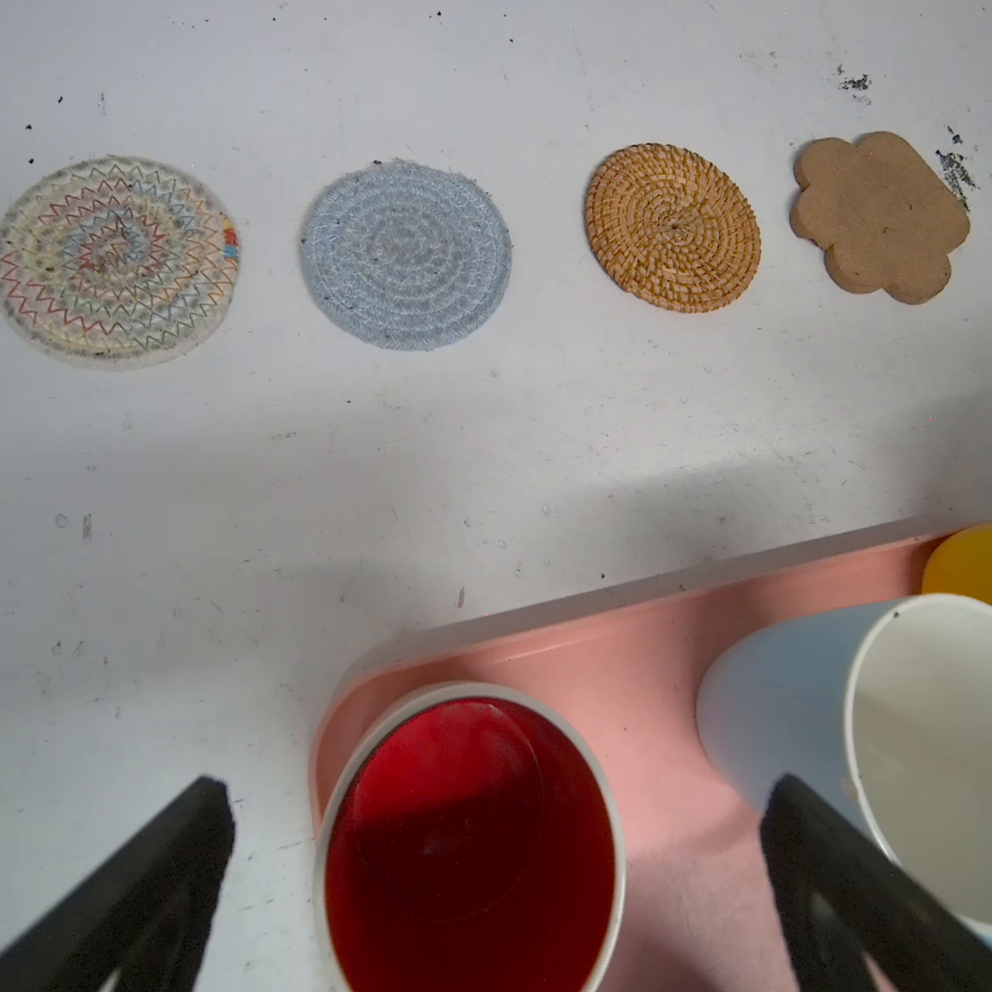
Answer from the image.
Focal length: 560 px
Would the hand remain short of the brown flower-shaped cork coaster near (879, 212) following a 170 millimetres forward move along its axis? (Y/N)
Y

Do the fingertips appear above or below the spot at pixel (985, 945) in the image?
above

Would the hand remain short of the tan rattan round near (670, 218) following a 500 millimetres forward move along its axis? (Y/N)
N

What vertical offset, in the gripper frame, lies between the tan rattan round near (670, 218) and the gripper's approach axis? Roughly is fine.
up by 71 millimetres

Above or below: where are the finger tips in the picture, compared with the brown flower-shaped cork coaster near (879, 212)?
below

